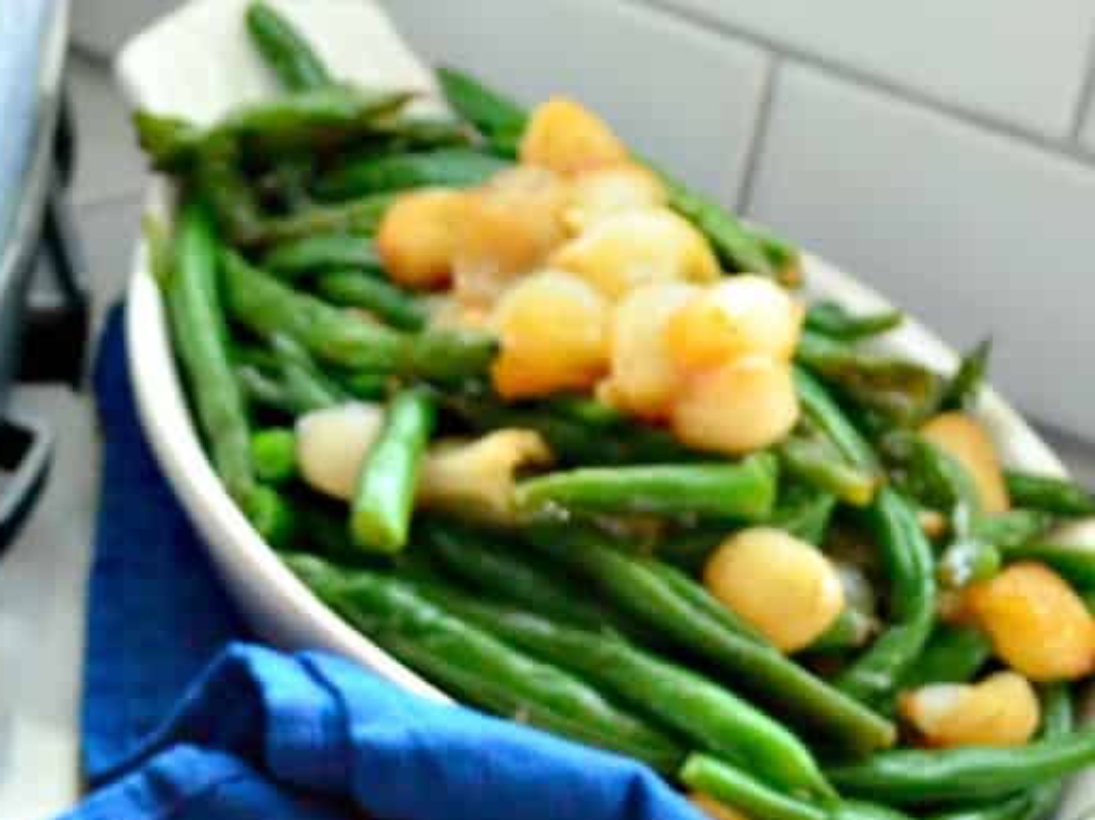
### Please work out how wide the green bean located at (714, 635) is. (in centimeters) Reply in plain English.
I'd estimate 0.9 cm.

